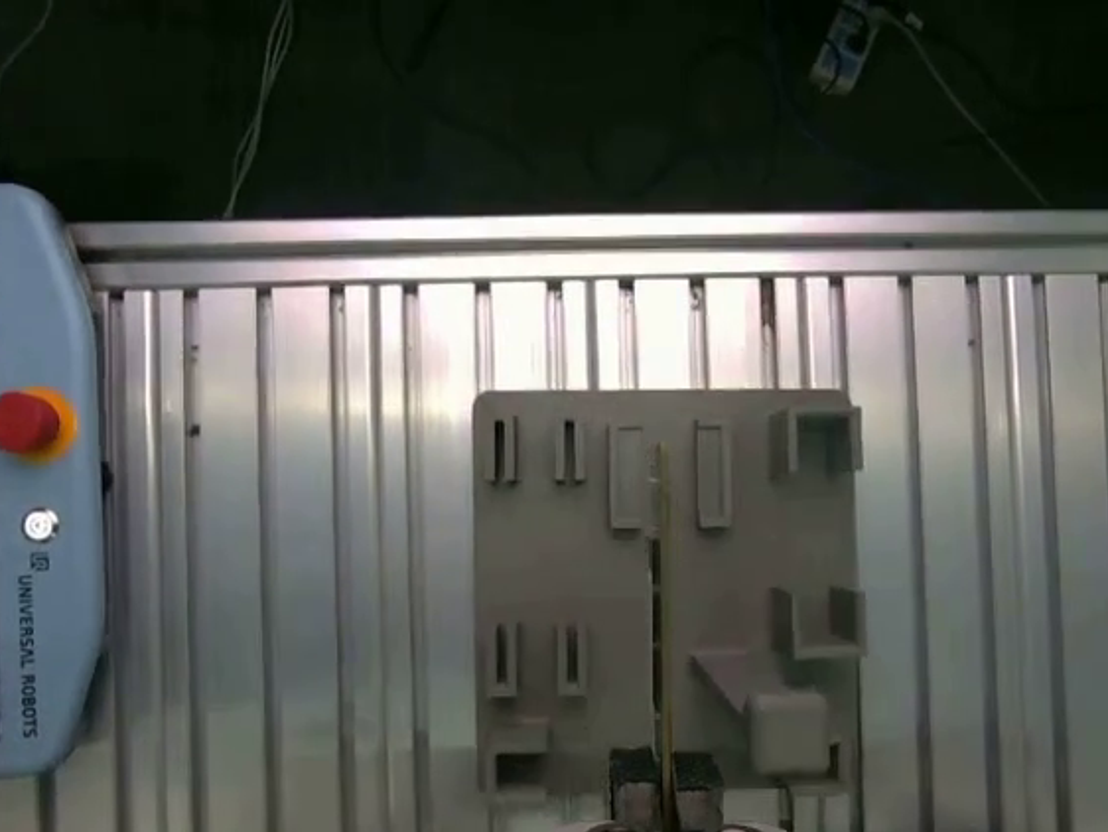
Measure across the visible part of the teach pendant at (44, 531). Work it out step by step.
Physical span ≈ 28.5 cm
Edge pixels: (44, 200), (44, 771)
Apparent span = 771 - 200 = 571 px
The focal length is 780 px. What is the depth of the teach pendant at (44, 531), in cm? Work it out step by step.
Depth = focal length · physical span / apparent span = 780 · 28.5 / 571 = 38.9 cm
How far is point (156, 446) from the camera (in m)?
0.422
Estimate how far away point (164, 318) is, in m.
0.422
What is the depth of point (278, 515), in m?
0.422
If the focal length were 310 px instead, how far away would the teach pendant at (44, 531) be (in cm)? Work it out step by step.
Depth = focal length · physical span / apparent span = 310 · 28.5 / 571 = 15.5 cm
